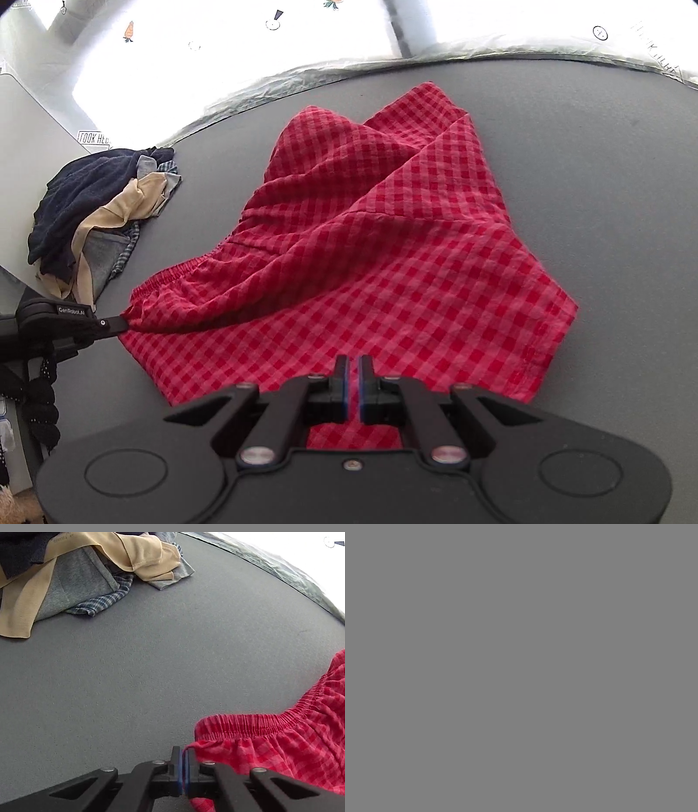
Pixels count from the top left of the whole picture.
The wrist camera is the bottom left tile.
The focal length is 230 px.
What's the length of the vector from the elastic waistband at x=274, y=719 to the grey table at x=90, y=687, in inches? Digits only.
7.3
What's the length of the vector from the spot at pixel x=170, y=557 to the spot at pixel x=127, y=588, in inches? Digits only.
3.9
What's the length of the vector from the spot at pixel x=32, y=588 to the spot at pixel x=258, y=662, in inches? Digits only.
12.3
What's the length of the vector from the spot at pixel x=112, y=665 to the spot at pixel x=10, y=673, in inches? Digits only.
4.8
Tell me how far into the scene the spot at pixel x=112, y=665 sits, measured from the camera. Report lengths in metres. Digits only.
0.249
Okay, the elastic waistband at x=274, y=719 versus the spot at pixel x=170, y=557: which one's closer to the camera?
elastic waistband at x=274, y=719
